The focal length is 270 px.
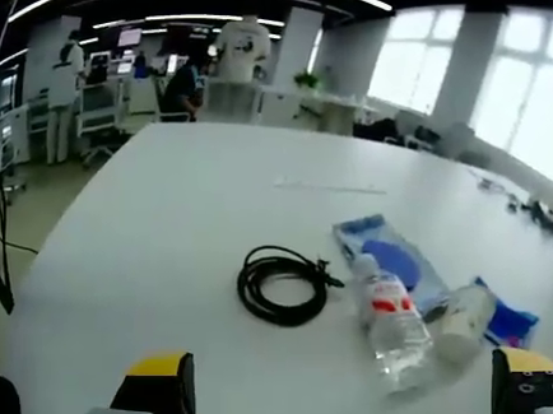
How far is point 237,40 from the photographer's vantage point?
226.0cm

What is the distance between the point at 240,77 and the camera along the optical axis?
8.130ft

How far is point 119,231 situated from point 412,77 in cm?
403.4

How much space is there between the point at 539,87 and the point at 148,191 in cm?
298.3

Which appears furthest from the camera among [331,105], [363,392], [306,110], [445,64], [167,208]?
[306,110]

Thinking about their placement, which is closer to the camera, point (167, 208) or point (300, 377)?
point (300, 377)

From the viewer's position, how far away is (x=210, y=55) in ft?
7.978

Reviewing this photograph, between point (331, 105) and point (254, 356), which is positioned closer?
point (254, 356)

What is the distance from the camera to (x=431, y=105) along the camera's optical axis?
2890mm

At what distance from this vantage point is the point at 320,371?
0.225 m

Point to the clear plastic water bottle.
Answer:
[391,319]

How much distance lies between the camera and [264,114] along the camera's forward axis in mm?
3117

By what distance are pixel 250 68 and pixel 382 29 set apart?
10.045ft

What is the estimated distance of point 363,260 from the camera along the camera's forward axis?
32.7 cm

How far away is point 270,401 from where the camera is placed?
0.193 metres

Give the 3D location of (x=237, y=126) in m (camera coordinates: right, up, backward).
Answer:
(-0.166, 0.323, -1.056)

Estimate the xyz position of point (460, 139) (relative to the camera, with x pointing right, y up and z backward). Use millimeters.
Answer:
(1492, 624, -1837)

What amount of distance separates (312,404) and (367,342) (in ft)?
0.333
